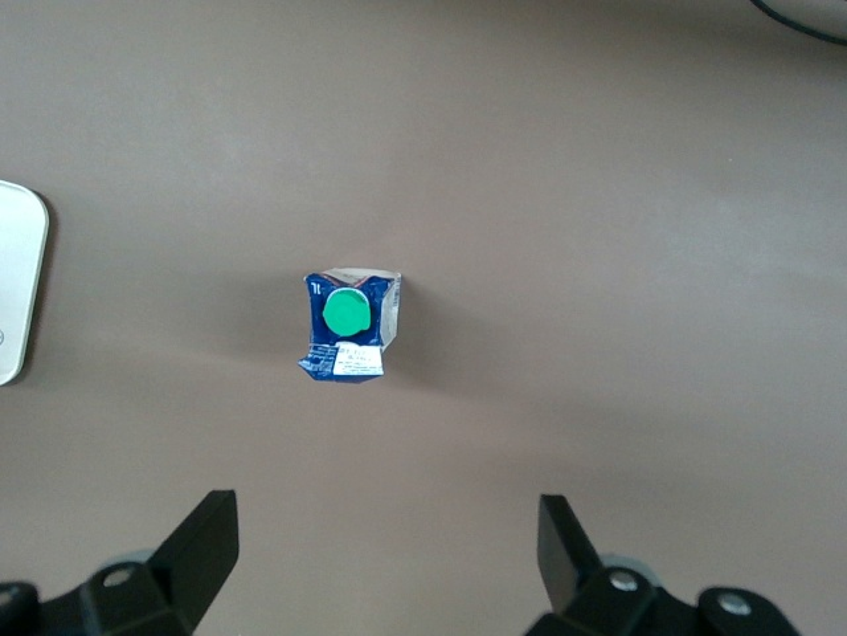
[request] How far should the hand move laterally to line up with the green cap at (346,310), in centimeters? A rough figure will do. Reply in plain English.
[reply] With respect to the gripper tips, the lateral displacement of the green cap at (346,310) is 4 cm to the left.
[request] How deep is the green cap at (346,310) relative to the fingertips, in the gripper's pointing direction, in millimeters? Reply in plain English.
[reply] In the pointing direction, the distance still to close between the jaws and the green cap at (346,310) is 202 mm.
